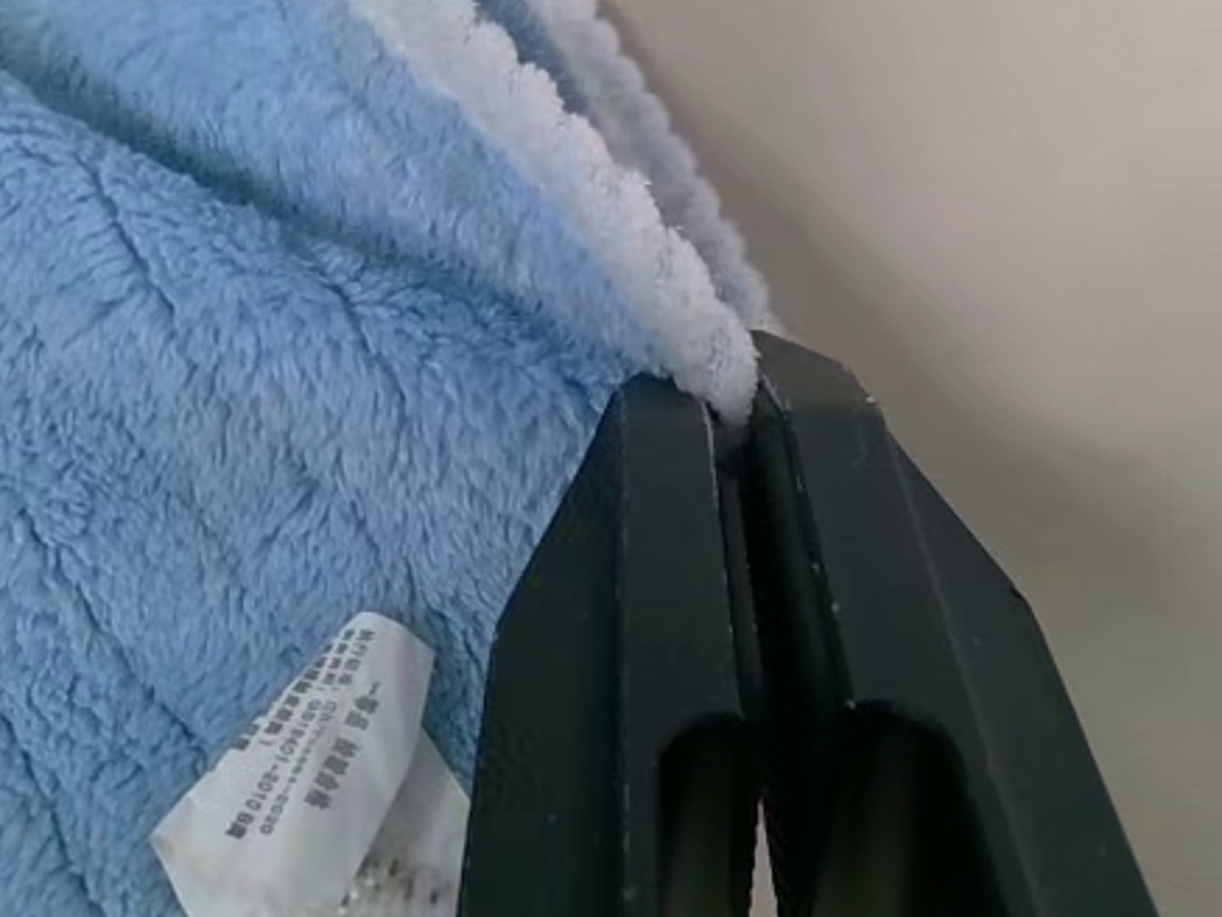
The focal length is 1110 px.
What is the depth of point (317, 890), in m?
0.084
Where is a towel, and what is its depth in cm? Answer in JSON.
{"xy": [222, 219], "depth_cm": 10.7}
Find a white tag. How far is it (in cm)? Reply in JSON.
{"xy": [267, 842], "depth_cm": 8.6}
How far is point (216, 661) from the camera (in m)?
0.100
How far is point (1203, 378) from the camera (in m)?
0.115
